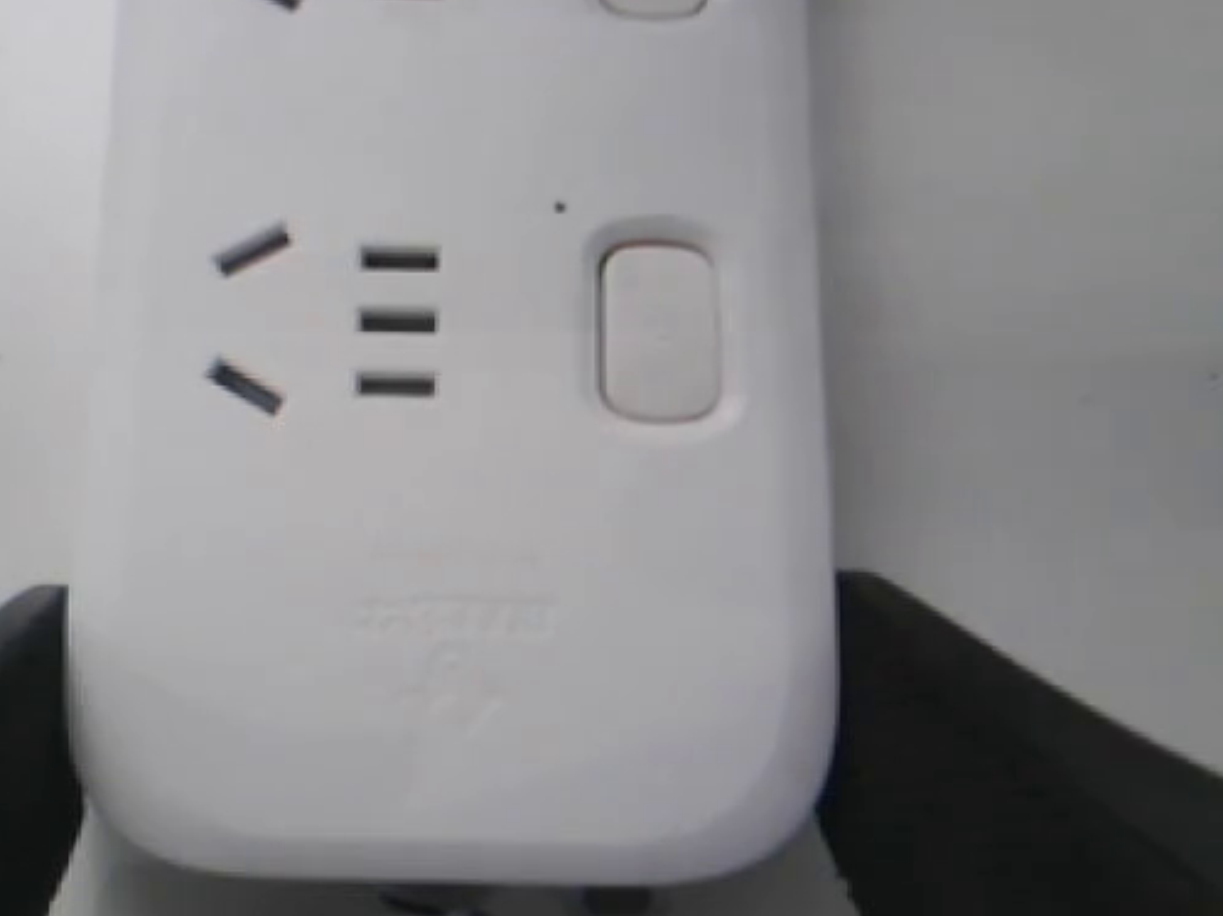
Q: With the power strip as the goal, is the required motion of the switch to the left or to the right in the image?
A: left
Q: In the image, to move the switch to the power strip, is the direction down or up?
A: down
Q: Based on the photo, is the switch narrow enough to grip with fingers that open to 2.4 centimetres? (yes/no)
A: yes
